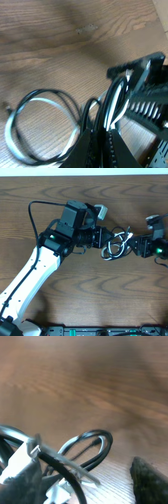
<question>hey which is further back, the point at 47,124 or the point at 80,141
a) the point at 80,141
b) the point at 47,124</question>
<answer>b</answer>
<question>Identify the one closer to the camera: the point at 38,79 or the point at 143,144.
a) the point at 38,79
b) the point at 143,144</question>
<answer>a</answer>
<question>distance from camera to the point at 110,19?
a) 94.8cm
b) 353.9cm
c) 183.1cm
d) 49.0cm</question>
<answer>d</answer>
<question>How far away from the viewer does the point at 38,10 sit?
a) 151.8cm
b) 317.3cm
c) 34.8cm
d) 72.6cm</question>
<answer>c</answer>
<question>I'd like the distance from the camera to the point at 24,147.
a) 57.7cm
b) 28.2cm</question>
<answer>b</answer>
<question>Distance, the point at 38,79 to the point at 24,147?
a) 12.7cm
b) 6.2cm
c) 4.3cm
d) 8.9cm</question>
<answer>a</answer>
